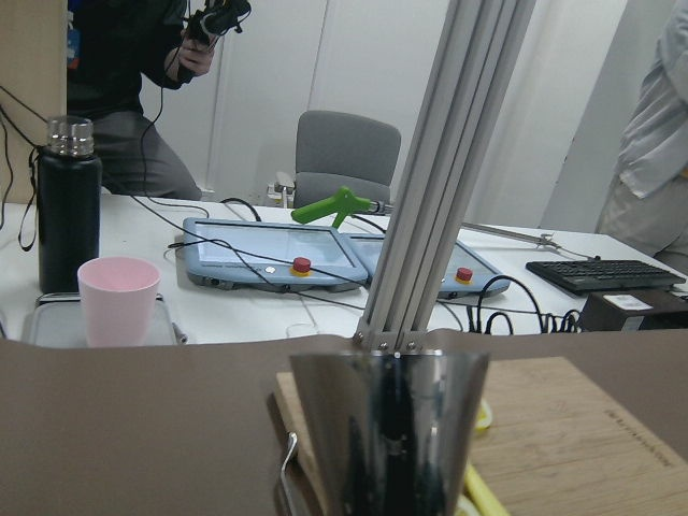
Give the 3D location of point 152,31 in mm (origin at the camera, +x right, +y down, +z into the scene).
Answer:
(-455, -542, 1180)

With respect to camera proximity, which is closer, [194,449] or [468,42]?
[194,449]

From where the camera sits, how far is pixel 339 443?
11.5 centimetres

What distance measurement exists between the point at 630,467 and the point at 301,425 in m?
0.31

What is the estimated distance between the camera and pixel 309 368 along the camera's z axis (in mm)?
121

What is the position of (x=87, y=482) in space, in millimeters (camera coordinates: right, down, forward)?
(-165, 142, 319)

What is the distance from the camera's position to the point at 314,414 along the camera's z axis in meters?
0.12

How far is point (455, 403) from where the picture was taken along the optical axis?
113 millimetres

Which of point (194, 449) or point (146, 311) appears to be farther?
point (146, 311)

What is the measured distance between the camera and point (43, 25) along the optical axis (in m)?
0.80

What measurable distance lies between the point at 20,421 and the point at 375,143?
180.1 centimetres

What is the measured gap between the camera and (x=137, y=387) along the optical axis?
410mm

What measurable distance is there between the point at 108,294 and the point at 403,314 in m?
0.29

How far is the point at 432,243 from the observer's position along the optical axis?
0.47 metres

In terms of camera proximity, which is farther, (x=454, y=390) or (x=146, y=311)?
(x=146, y=311)

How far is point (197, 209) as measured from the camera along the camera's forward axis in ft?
3.61

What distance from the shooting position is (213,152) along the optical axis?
2.26m

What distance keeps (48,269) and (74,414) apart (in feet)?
1.08

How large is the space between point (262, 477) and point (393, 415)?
0.922 ft

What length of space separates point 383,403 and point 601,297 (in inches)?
37.70

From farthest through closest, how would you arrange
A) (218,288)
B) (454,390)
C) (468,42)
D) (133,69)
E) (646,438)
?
(133,69), (218,288), (646,438), (468,42), (454,390)

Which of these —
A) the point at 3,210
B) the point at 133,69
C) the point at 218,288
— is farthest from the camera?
the point at 133,69

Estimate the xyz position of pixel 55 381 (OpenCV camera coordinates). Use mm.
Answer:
(-228, 95, 393)
